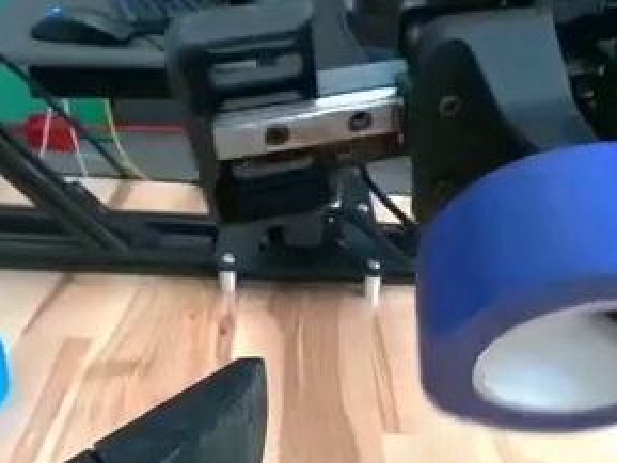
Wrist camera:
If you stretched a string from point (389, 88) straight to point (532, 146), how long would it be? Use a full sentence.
The real-world distance between point (389, 88) and point (532, 146) is approximately 4.4 cm.
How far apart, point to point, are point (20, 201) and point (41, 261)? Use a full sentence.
The distance separating point (20, 201) and point (41, 261) is roughly 12.4 cm.
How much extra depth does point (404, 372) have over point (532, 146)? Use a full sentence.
The depth offset of point (404, 372) relative to point (532, 146) is 30.0 cm.
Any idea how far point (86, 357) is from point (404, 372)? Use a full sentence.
Taking depth into account, point (86, 357) and point (404, 372) are 19.8 cm apart.
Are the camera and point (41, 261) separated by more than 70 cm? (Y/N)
N
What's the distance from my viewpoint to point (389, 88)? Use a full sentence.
In camera coordinates, point (389, 88) has a depth of 16.8 cm.
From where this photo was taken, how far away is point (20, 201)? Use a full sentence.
Measured from the camera, point (20, 201) is 63.7 cm away.
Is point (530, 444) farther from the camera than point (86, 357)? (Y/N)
N
